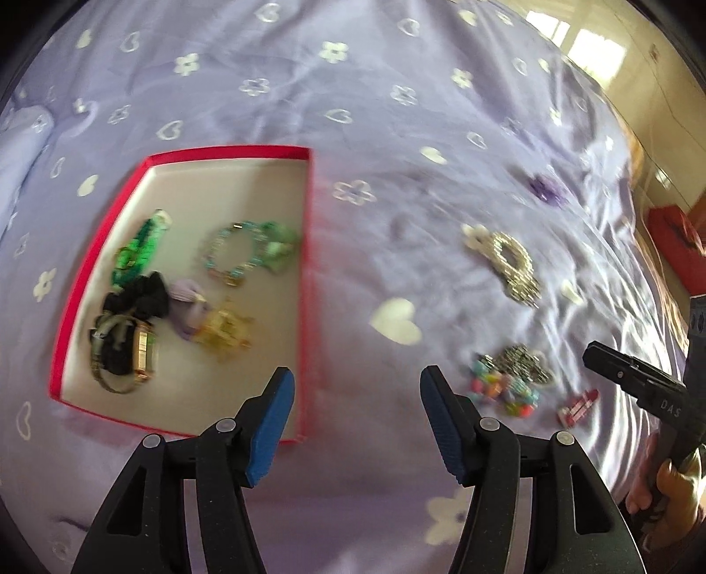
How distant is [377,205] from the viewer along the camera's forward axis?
10.67 inches

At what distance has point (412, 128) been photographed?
0.35 m

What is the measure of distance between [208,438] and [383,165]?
32.1 cm

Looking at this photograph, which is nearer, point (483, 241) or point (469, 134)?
point (483, 241)

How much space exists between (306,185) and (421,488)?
28.1 cm

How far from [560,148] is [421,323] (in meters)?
0.60

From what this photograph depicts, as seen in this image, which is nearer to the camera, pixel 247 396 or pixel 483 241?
pixel 247 396

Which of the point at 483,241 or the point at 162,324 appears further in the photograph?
the point at 483,241

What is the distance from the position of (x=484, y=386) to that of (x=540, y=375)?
0.238 feet

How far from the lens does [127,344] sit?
14.4 centimetres

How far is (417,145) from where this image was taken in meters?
0.33

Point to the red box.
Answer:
(309, 283)

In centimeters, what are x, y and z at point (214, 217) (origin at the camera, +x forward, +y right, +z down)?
(22.9, -13.8, -8.3)

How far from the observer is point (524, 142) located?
43.0 centimetres

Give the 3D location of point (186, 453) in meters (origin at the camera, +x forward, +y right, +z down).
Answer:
(0.063, -0.053, 0.047)

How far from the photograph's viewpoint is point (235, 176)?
26.0 centimetres

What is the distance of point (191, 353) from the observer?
0.548 feet

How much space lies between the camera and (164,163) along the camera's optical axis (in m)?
0.24
